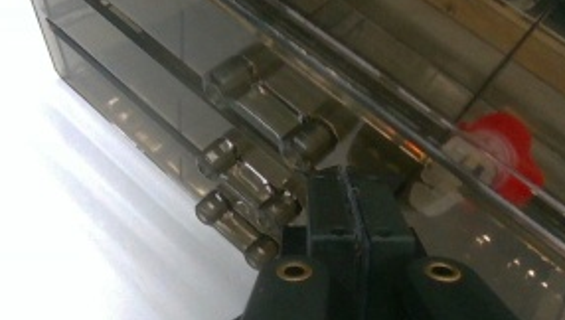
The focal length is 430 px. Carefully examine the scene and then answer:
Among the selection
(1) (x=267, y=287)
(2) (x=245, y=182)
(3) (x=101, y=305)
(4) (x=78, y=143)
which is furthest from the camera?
(4) (x=78, y=143)

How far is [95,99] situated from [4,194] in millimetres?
52

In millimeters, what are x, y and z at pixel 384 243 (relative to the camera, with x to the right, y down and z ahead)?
(17, 14, 72)

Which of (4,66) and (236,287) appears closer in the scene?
(236,287)

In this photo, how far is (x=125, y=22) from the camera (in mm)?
139

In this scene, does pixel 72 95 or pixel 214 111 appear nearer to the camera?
pixel 214 111

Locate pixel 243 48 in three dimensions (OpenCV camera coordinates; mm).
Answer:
(-9, -28, 109)

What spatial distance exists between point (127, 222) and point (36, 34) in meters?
0.113

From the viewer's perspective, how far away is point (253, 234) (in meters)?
0.157

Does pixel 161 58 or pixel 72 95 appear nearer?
pixel 161 58

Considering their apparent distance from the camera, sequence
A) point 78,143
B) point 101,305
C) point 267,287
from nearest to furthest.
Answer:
point 267,287 < point 101,305 < point 78,143

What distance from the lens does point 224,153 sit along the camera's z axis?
0.134 m

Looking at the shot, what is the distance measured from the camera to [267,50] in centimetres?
10.2

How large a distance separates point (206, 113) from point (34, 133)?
9.6 centimetres

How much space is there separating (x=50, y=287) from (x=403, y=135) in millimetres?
139

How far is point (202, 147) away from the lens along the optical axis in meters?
0.151

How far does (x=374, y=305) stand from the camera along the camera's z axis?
2.92 inches

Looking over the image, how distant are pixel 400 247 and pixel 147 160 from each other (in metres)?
0.141

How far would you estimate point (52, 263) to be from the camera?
0.521 feet

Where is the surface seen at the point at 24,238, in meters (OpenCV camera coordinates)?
(-0.096, 0.029, 0.162)

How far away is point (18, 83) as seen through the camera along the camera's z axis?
19.9cm

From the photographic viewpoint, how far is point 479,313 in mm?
58

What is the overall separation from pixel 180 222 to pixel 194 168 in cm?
2.6
